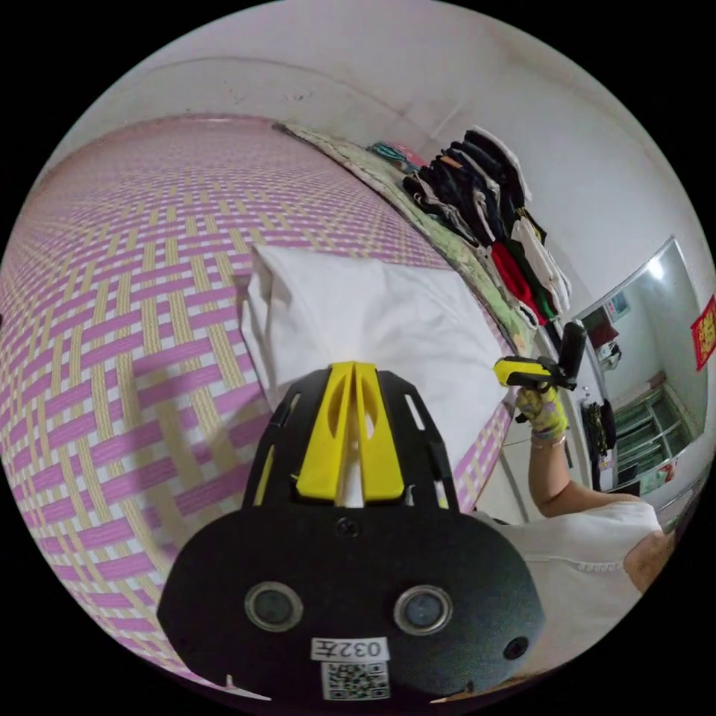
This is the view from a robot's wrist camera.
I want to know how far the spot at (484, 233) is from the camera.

Approx. 31.7 inches

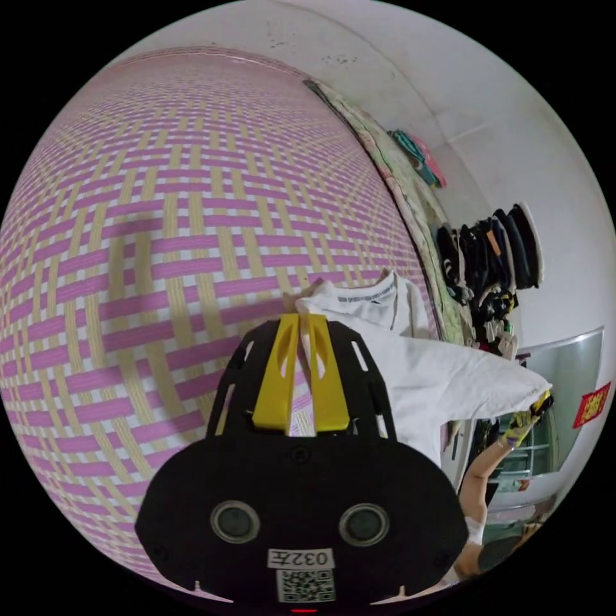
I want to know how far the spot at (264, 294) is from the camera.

Approx. 5.8 inches

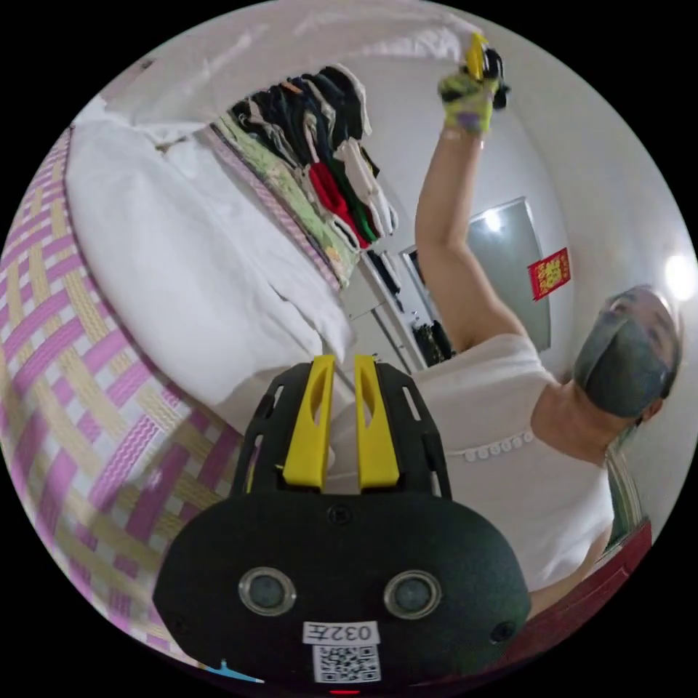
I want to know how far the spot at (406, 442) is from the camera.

Approx. 2.9 inches

